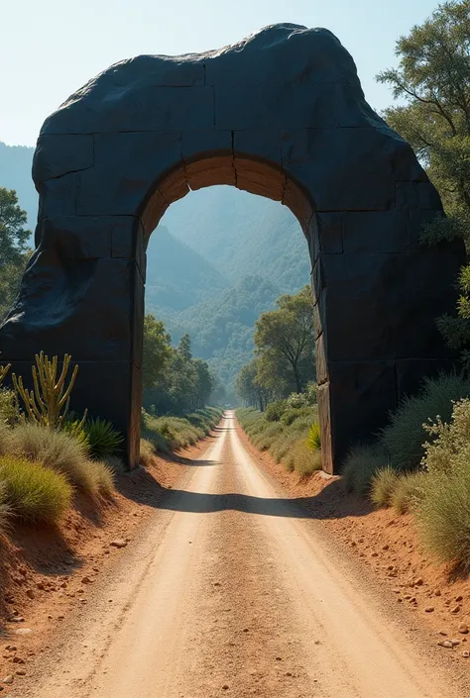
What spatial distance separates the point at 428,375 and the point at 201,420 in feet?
189

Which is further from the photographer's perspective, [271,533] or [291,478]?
[291,478]

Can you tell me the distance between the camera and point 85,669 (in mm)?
4289

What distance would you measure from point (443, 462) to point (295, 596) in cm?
325

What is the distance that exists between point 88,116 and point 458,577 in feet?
46.4

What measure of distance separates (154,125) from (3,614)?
13083 millimetres

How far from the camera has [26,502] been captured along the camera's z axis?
7.47m

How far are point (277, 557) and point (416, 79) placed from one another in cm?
1555

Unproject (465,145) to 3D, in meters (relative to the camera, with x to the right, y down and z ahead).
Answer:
(5.51, -4.88, 14.63)

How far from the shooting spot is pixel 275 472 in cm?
2073

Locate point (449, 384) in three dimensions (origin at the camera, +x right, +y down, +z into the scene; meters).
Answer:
(4.32, 0.72, 12.34)

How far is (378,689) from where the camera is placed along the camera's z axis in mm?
3990

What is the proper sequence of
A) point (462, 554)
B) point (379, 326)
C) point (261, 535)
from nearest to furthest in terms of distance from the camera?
point (462, 554)
point (261, 535)
point (379, 326)

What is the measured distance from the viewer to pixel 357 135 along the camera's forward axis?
15352mm

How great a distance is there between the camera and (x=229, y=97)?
15.8m

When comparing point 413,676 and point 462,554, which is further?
point 462,554

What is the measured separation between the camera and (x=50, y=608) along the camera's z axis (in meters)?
5.79

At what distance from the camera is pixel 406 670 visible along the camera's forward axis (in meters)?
4.30

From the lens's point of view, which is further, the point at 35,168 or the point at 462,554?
the point at 35,168

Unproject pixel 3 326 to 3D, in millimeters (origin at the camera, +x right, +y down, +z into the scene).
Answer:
(-5692, -561, 15062)

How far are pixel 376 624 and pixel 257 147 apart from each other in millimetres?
12730

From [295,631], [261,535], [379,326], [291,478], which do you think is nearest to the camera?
[295,631]

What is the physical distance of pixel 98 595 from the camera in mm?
6164
